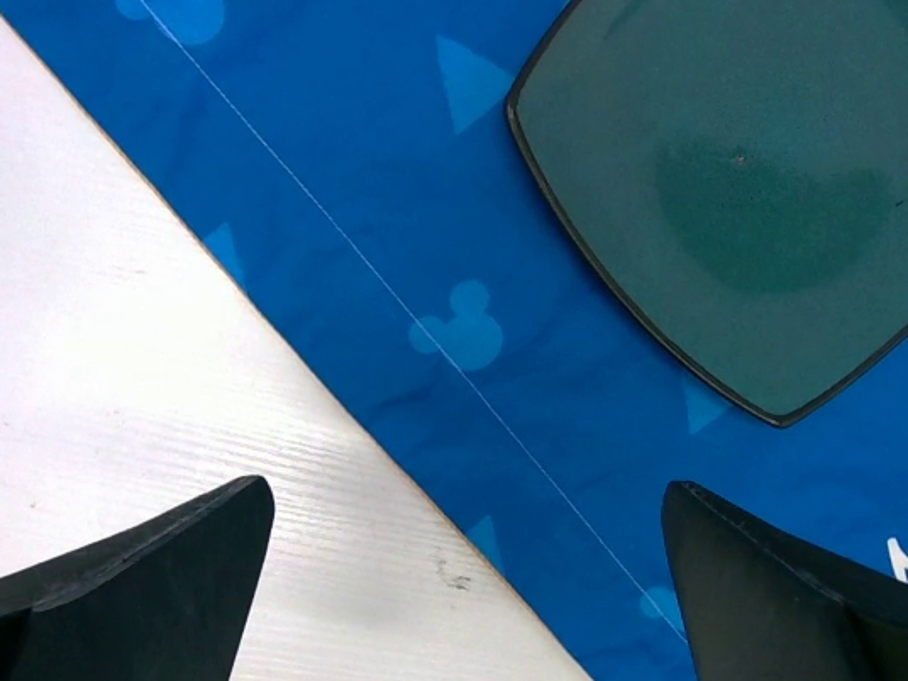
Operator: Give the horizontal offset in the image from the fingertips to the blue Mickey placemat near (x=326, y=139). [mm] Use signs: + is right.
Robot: -57
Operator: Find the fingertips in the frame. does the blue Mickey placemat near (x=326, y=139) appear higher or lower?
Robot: higher
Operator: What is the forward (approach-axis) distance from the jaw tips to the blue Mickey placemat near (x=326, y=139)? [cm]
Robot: 15
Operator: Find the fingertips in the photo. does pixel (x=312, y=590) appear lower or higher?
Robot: lower
